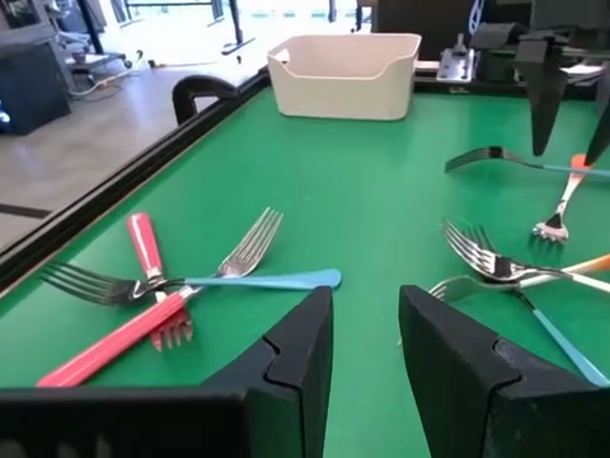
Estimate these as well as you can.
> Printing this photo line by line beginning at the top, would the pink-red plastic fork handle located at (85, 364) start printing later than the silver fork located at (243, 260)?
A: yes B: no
A
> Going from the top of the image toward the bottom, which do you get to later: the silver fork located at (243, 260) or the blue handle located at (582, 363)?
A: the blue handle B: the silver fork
A
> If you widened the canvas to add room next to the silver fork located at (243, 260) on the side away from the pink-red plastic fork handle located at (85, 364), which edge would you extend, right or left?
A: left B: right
B
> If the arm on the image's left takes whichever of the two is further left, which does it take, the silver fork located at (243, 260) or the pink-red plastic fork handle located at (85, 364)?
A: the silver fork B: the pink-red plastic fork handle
B
